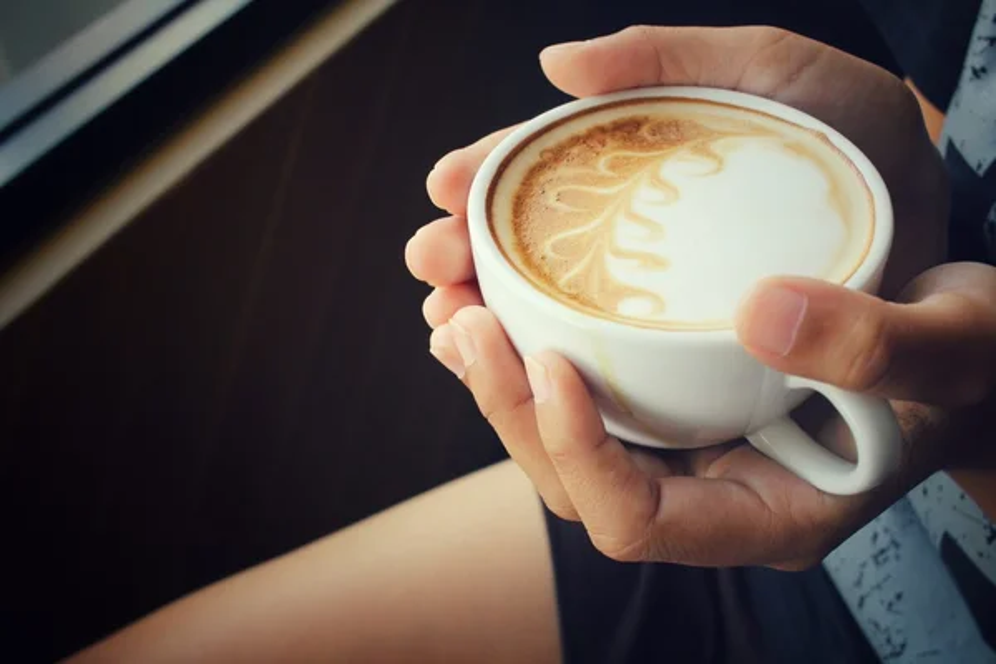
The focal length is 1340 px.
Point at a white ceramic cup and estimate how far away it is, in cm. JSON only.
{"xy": [691, 361], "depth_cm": 29.3}
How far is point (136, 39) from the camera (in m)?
0.41
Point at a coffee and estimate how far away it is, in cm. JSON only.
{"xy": [676, 208], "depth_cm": 33.2}
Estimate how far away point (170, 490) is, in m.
0.45
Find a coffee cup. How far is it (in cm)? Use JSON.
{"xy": [681, 263], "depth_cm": 31.6}
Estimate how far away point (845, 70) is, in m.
0.39
